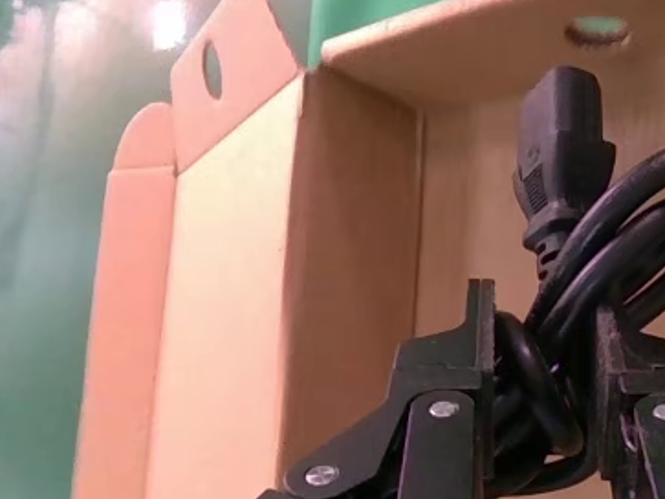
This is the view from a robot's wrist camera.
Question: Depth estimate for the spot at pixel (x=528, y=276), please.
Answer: 25.7 centimetres

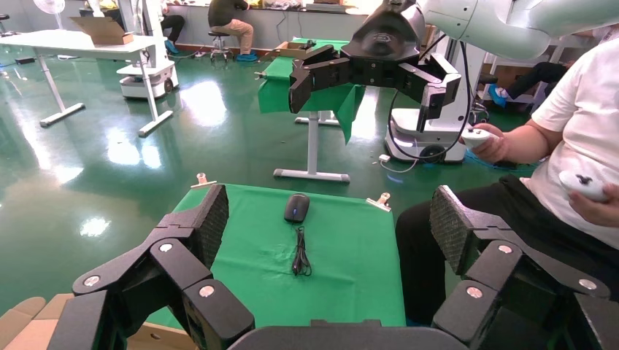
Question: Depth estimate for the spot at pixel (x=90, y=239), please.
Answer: 159.4 centimetres

